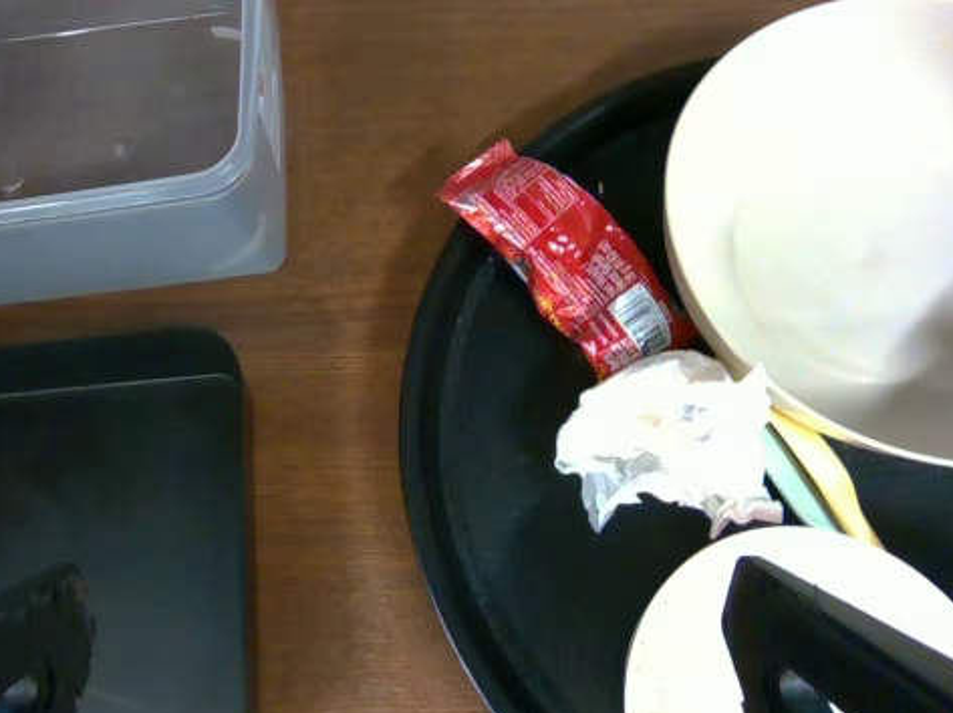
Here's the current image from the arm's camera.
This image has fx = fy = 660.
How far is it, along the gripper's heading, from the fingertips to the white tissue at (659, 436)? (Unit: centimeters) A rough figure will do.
Roughly 14 centimeters.
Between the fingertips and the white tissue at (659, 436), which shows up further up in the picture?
The white tissue at (659, 436).
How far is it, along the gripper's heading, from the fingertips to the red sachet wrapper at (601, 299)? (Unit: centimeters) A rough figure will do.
Roughly 18 centimeters.
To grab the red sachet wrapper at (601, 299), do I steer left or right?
Right.
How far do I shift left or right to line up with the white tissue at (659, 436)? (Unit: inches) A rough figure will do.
Right by 4 inches.
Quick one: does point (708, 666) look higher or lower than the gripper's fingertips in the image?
Lower.
